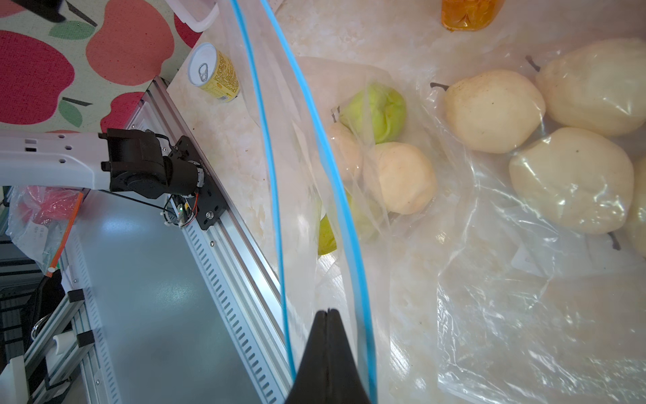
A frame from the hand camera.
viewer distance to the pale pear at (401, 177) ... 9.4 inches
point-to-point distance point (454, 283)–the pale pear at (401, 177) ... 5.3 inches
point (321, 24) or point (454, 283) in front ... point (454, 283)
